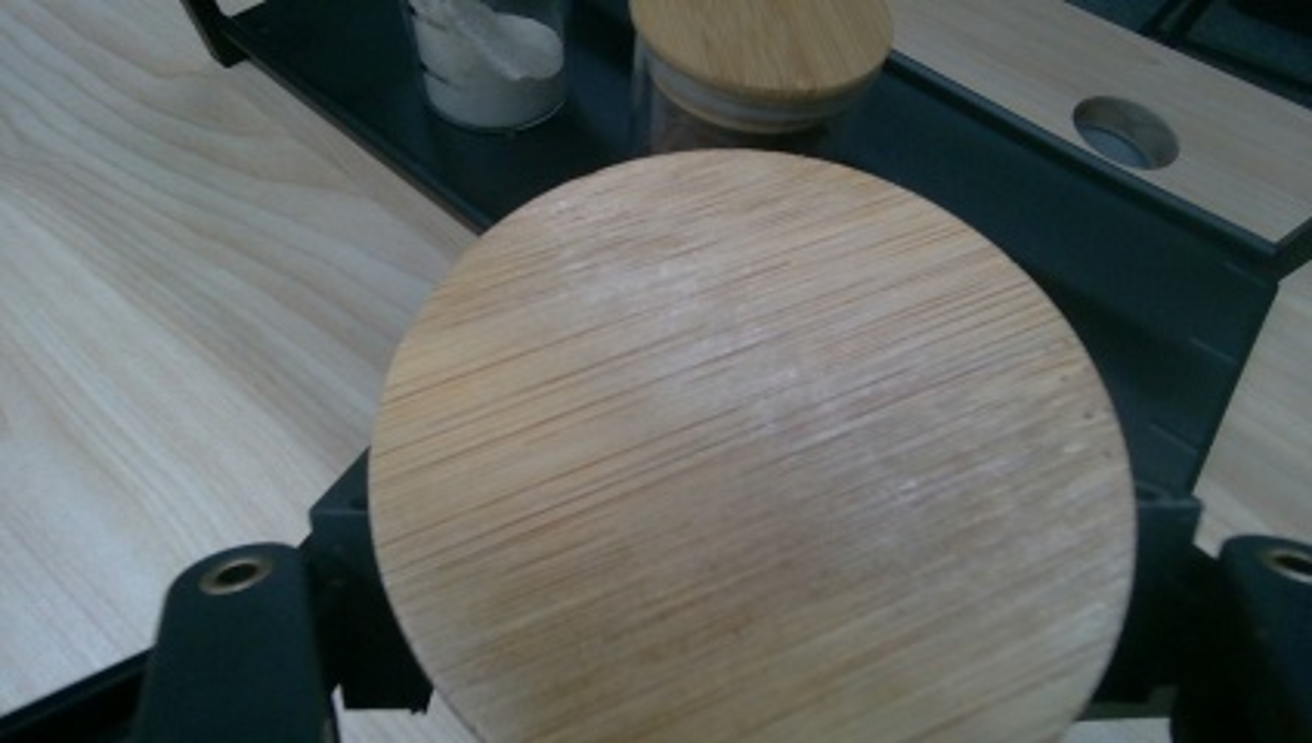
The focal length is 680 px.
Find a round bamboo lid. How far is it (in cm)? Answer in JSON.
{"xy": [768, 51], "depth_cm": 16.1}
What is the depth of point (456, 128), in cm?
25.9
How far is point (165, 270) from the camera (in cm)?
23.1
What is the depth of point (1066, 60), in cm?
34.2
